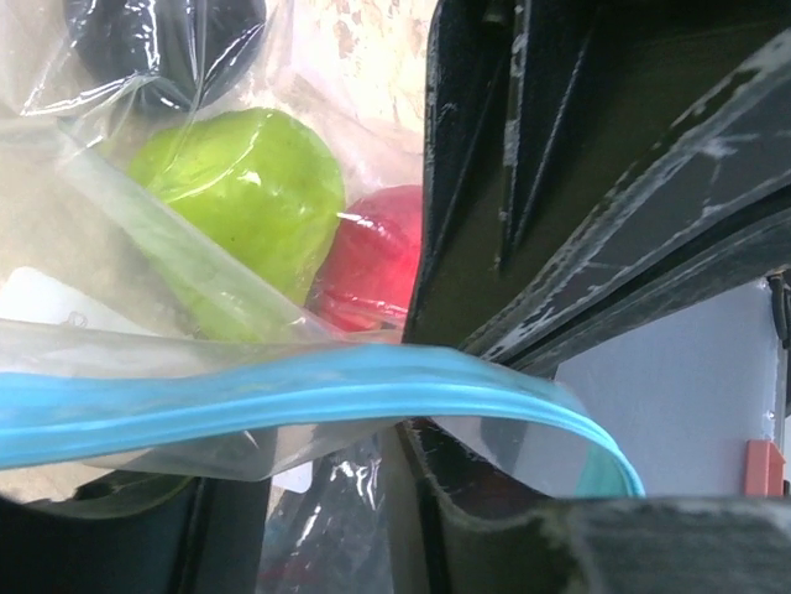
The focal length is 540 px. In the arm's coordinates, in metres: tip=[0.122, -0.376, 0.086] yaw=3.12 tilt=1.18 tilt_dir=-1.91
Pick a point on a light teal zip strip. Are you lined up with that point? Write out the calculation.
Light teal zip strip: at (415, 378)
Going straight down, the gripper lands at: (329, 387)
Offset right in the image ≈ -0.028 m, after correcting for the viewing angle (in raw pixels, the point is right of the landing spot)
Offset up in the image ≈ -0.004 m
Image right, in the arm's axes = (cos(yaw), sin(yaw)) = (cos(3.12), sin(3.12)) = (-1.000, 0.022)
Image up, in the arm's axes = (-sin(yaw), cos(yaw)) = (-0.022, -1.000)
Move = offset right × image right + offset up × image up = -0.028 × (-1.000, 0.022) + (-0.004) × (-0.022, -1.000) = (0.028, 0.003) m
Target = tip + move = (0.122, -0.376) + (0.028, 0.003) = (0.150, -0.373) m
Length of the move = √(0.028² + 0.003²) = 0.028 m
Lined up (within 0.02 m)? 0.028 ≥ 0.02, so no
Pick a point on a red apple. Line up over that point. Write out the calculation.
Red apple: at (365, 281)
Going straight down, the gripper lands at: (329, 387)
Offset right in the image ≈ 0.026 m
Offset up in the image ≈ 0.038 m
Image right, in the arm's axes = (cos(yaw), sin(yaw)) = (cos(3.12), sin(3.12)) = (-1.000, 0.022)
Image up, in the arm's axes = (-sin(yaw), cos(yaw)) = (-0.022, -1.000)
Move = offset right × image right + offset up × image up = 0.026 × (-1.000, 0.022) + 0.038 × (-0.022, -1.000) = (-0.027, -0.037) m
Target = tip + move = (0.122, -0.376) + (-0.027, -0.037) = (0.095, -0.413) m
Length of the move = √((-0.027)² + (-0.037)²) = 0.046 m
Lined up before moving (within 0.02 m)? 0.046 ≥ 0.02, so no
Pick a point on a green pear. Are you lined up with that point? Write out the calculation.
Green pear: at (241, 170)
Going straight down, the gripper lands at: (329, 387)
Offset right in the image ≈ -0.023 m
Offset up in the image ≈ 0.065 m
Image right, in the arm's axes = (cos(yaw), sin(yaw)) = (cos(3.12), sin(3.12)) = (-1.000, 0.022)
Image up, in the arm's axes = (-sin(yaw), cos(yaw)) = (-0.022, -1.000)
Move = offset right × image right + offset up × image up = -0.023 × (-1.000, 0.022) + 0.065 × (-0.022, -1.000) = (0.022, -0.066) m
Target = tip + move = (0.122, -0.376) + (0.022, -0.066) = (0.144, -0.442) m
Length of the move = √(0.022² + (-0.066)²) = 0.070 m
Lined up (within 0.02 m)? 0.070 ≥ 0.02, so no
